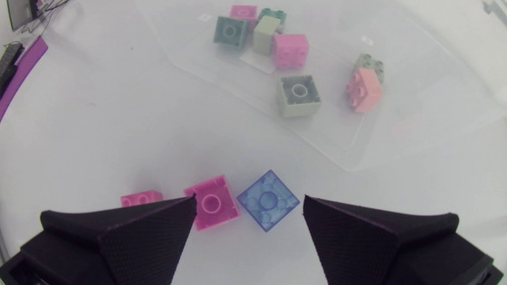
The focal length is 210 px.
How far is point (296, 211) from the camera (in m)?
0.15
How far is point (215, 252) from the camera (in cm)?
14.1
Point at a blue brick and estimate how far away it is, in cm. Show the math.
Location: (267, 199)
Opposite edges: (253, 183), (283, 217)
Size in the image = √((283 - 253)² + (217 - 183)²) = 45 px
Real size ≈ 3.1 cm
Depth = focal length · real size / size in the image = 210 · 3.1 / 45 = 14.5 cm
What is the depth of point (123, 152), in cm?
16.8
